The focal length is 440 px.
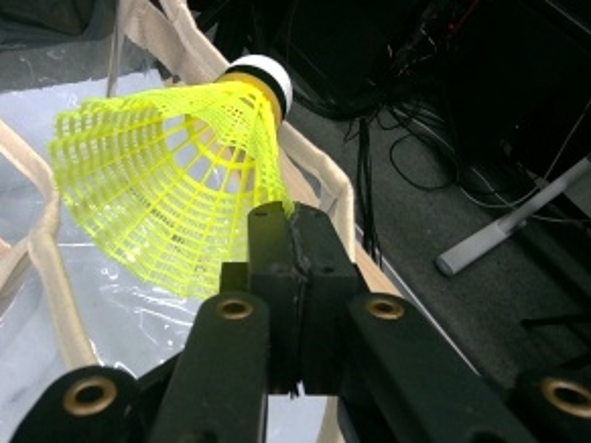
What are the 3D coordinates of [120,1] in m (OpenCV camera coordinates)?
(-0.102, -0.129, 0.244)

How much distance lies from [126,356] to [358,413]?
0.26 meters

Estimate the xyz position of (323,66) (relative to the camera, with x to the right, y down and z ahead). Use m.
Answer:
(0.095, -0.544, 1.552)

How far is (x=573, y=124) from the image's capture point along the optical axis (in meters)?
1.46

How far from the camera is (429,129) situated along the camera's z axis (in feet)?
5.81

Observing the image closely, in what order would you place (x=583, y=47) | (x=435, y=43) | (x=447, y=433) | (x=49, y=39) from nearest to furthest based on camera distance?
1. (x=447, y=433)
2. (x=49, y=39)
3. (x=583, y=47)
4. (x=435, y=43)

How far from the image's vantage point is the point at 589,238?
1738 mm

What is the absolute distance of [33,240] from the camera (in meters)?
0.13

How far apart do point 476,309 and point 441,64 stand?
3.043ft

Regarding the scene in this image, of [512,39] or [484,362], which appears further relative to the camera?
[512,39]

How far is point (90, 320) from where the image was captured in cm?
29.6

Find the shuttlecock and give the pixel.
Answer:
[173,187]

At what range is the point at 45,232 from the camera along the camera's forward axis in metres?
0.13

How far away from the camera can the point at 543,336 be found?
1.38m

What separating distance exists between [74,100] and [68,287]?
1.146 ft

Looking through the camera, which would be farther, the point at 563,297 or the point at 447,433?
the point at 563,297

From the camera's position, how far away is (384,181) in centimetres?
150.4

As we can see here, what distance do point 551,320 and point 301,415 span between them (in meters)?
1.13
